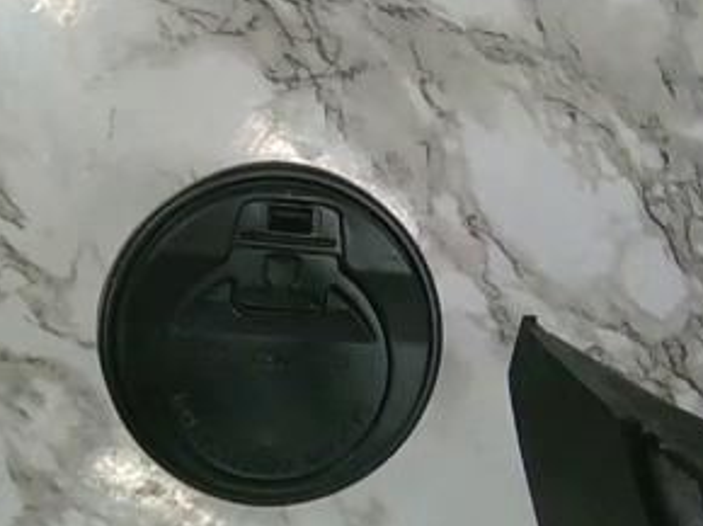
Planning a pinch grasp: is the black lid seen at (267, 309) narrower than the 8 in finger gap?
Yes

